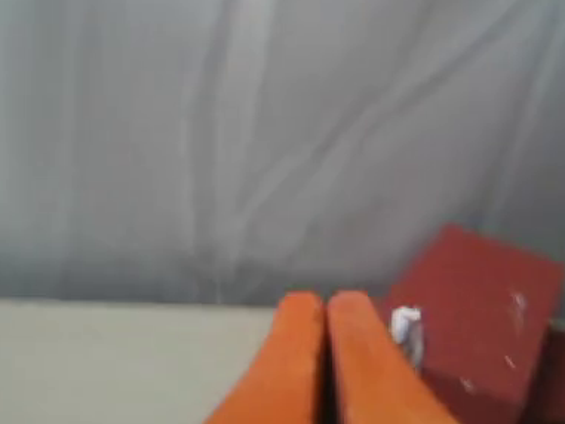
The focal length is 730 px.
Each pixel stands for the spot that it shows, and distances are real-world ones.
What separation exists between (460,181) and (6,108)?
1.347ft

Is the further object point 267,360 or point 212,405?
point 212,405

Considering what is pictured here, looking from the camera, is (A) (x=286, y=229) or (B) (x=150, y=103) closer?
(B) (x=150, y=103)

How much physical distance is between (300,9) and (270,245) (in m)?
0.231

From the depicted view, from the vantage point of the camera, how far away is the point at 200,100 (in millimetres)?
624

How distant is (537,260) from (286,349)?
1.919 ft

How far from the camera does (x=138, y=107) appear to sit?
0.621 m

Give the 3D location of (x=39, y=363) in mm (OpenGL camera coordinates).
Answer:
(-178, -111, -560)

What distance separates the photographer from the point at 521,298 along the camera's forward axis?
1.888 ft

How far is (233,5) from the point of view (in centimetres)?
58.8

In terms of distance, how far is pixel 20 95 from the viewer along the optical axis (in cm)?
60.1

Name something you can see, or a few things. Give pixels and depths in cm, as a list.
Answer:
- tilted brick (476,315): 54.7 cm

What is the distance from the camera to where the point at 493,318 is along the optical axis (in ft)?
1.795

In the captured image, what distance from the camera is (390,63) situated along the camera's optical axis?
2.061 ft

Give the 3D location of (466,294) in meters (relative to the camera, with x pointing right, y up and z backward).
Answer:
(0.144, -0.064, -0.573)

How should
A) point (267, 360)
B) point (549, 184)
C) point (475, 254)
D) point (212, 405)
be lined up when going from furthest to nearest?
point (549, 184) > point (475, 254) > point (212, 405) > point (267, 360)

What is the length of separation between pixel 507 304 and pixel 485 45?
228mm

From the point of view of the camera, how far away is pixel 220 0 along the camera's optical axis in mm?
584
